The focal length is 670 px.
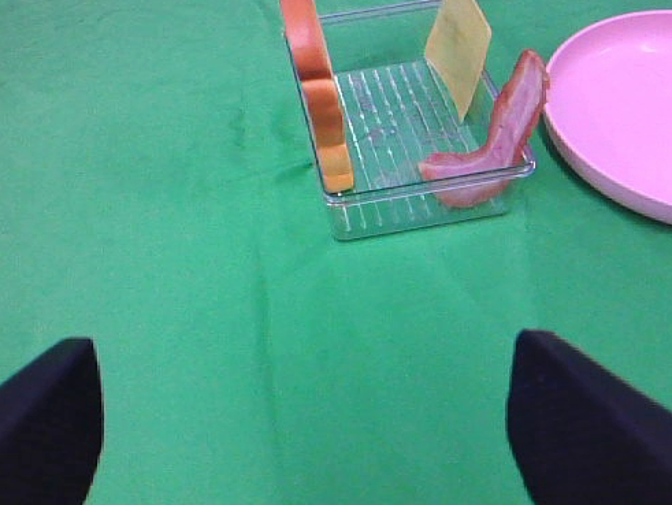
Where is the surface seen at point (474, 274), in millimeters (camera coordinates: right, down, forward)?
(87, 13, 432)

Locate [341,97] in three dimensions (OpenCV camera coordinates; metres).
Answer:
(0.005, -0.124, 0.535)

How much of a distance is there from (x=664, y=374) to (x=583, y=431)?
1.081 ft

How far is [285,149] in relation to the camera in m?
0.50

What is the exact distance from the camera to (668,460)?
0.267 ft

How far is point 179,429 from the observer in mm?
377

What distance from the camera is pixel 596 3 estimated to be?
0.59 meters

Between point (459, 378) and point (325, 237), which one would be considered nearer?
point (459, 378)

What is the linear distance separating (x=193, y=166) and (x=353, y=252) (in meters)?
0.14

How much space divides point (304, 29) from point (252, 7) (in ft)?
0.86

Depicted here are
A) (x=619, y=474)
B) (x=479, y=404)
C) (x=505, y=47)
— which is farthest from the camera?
(x=505, y=47)

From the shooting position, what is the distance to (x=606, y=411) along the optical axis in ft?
0.30

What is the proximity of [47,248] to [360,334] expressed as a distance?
0.22 m

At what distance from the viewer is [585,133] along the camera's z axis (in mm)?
493

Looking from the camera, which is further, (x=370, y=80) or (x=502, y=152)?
(x=370, y=80)

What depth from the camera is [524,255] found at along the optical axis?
44.0 centimetres

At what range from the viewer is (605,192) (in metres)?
0.45

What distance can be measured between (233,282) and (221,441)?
10.2 centimetres

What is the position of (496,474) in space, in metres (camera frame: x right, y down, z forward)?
(0.081, 0.112, 0.360)

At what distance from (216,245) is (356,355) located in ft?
0.40

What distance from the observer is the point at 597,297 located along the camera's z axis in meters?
0.42

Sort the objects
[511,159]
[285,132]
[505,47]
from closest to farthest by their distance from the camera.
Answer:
[511,159] → [285,132] → [505,47]
